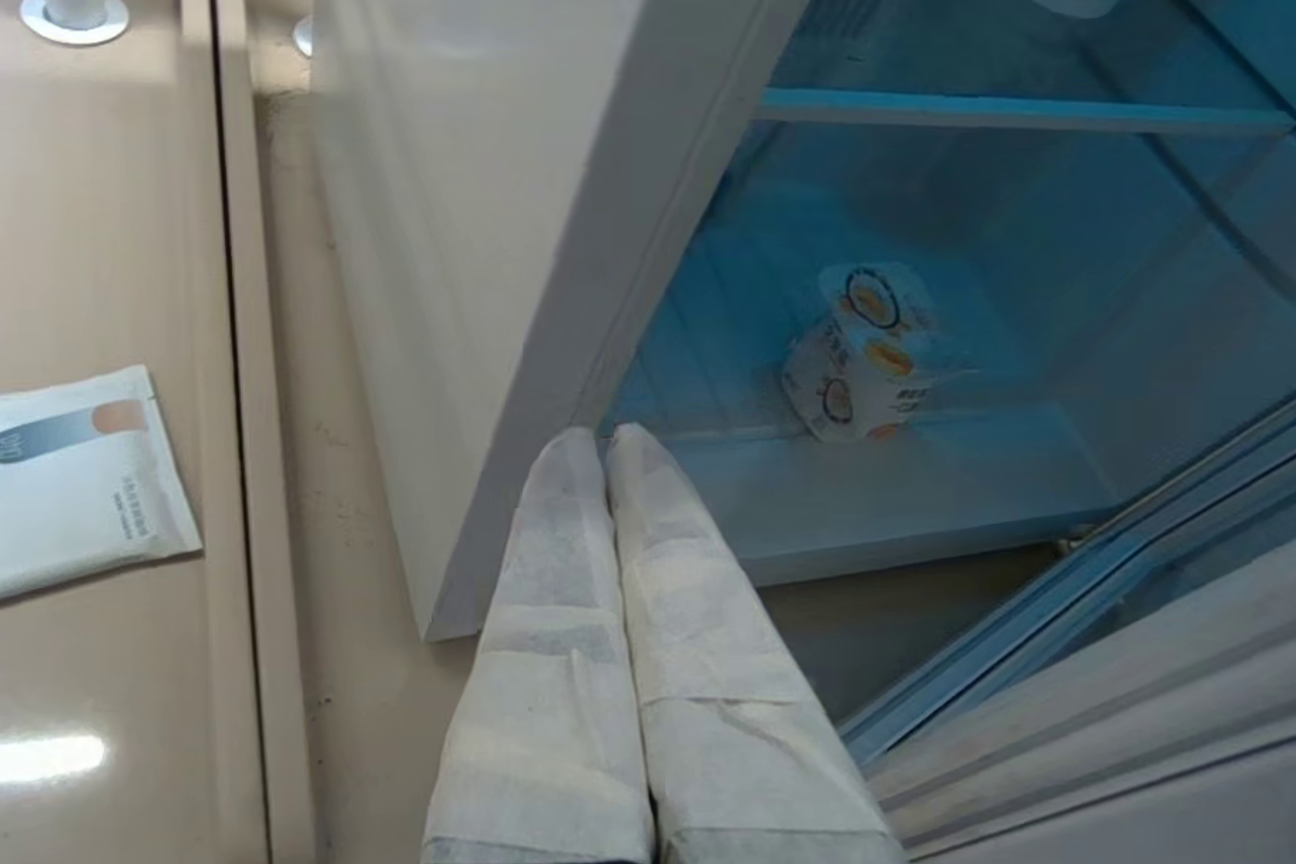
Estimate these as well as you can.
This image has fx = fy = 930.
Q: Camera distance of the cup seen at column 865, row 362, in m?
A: 0.387 metres
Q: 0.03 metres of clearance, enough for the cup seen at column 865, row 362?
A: No
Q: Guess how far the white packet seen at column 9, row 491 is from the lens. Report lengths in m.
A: 0.387 metres
